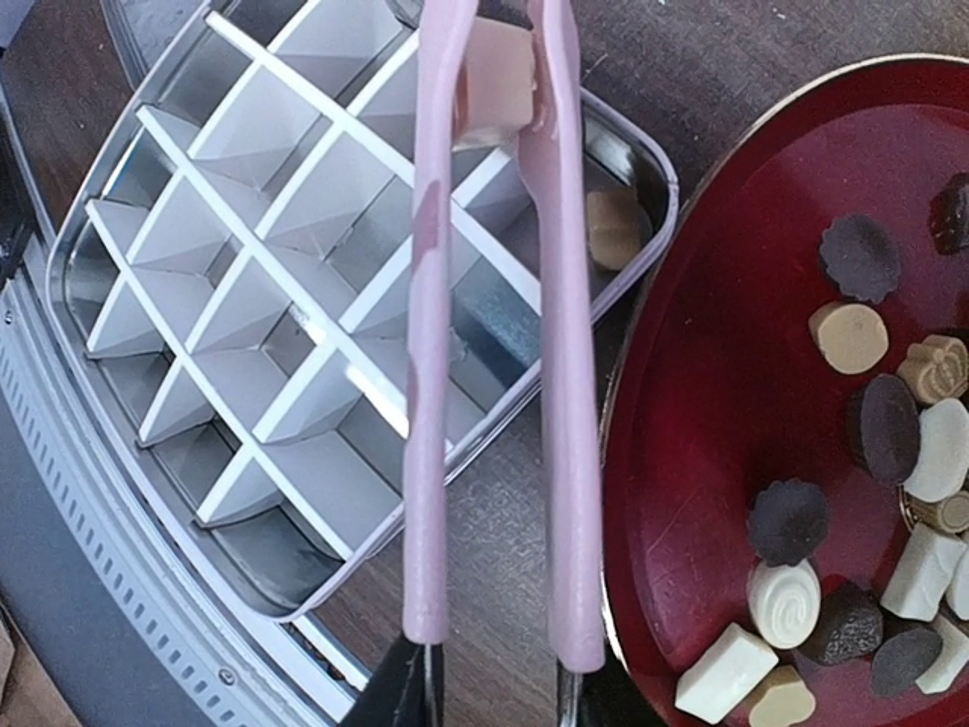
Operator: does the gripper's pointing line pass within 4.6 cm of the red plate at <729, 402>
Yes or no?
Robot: no
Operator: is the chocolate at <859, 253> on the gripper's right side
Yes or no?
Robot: yes
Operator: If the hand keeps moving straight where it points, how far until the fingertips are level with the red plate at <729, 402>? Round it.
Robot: Something like 3 in.
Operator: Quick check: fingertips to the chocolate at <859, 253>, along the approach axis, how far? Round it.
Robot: I'd say 3 in.
